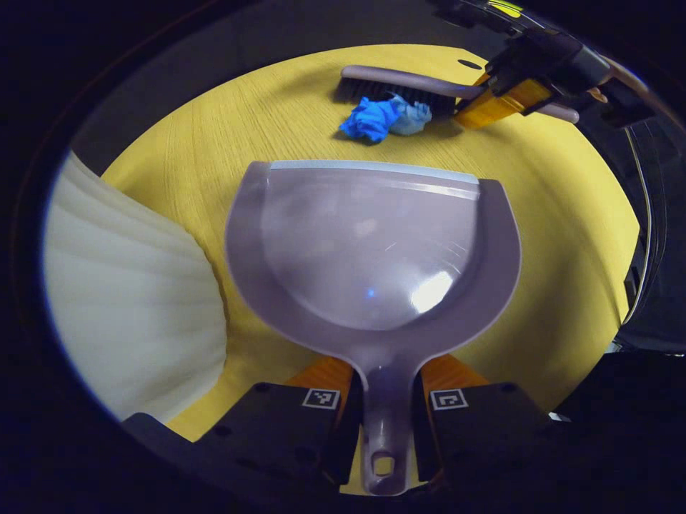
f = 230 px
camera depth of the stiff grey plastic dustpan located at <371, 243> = 16.5 cm
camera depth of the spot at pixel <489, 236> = 15.1 cm
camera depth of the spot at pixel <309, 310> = 15.5 cm
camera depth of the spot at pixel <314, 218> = 17.0 cm
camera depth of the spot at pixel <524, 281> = 17.6 cm
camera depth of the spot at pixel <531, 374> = 15.8 cm
